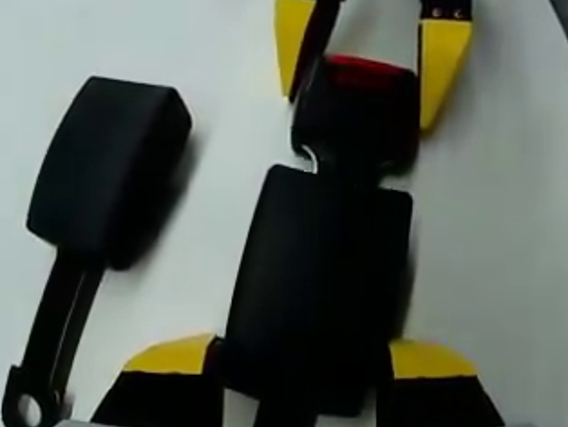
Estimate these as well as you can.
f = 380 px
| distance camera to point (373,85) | 14 cm |
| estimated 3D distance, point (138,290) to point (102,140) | 6 cm |
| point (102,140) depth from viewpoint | 13 cm |
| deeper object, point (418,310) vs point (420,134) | point (420,134) |
